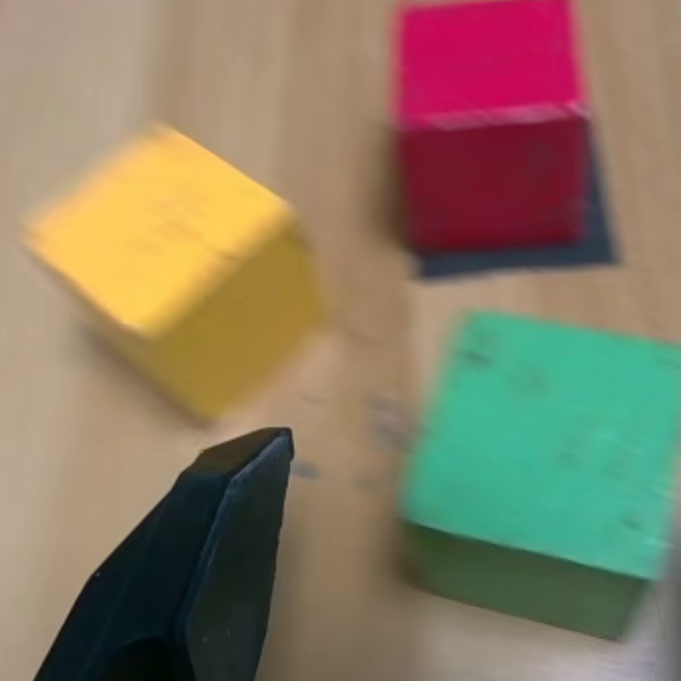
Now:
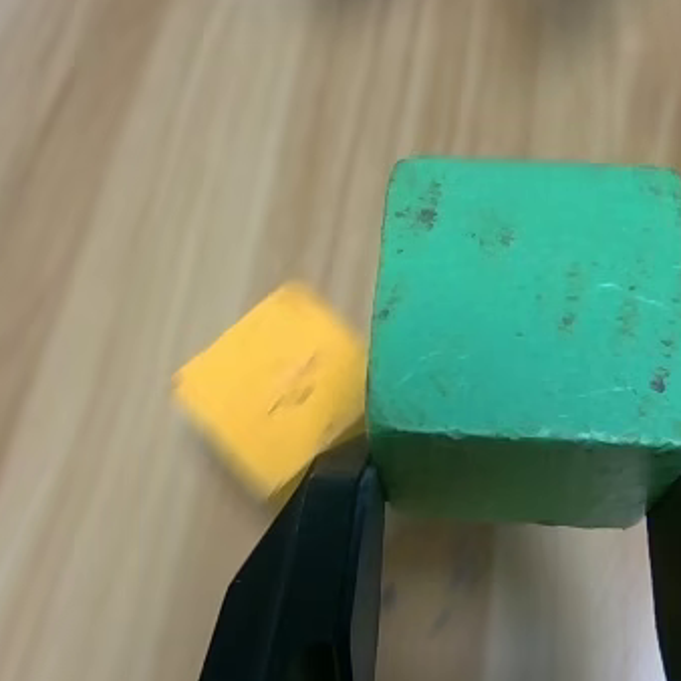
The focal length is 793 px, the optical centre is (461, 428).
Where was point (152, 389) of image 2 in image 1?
[24, 304]
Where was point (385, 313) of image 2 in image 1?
moved
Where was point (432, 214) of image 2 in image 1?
moved
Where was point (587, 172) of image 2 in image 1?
moved
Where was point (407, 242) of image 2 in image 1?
moved
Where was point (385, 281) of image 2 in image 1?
moved
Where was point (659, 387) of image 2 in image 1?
moved
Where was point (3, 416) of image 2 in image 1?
out of view
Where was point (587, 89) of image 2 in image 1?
out of view
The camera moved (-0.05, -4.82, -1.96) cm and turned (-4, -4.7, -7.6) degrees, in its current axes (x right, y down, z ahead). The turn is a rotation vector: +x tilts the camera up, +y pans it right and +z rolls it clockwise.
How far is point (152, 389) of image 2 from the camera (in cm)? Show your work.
Match in image 1: (24, 304)
Lens distortion: small
Without the rotation = (24, 304) rotated by (4, 4.7, 7.6) degrees = (122, 201)
Parallax in y = 201 - 389 = -188 px
Pixels from centre = 201 - 428 = -227 px
Depth = (focal length * move down - pixels from centre * move ahead) / parallax = (793 * (-4.82) - (-227) * (-1.96)) / (-188) = (-3822.26 - 444.92) / (-188) = -4267.18 / (-188) = 22.7 cm
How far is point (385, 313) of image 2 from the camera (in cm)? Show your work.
Match in image 1: it moved, so can't triangulate
Depth by eye: about 9.6 cm
